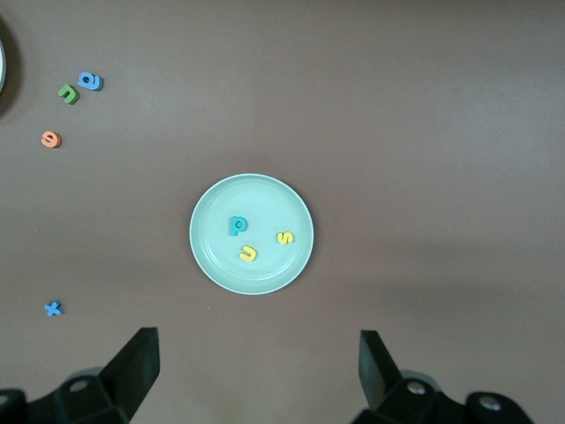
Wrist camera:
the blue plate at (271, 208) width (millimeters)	197
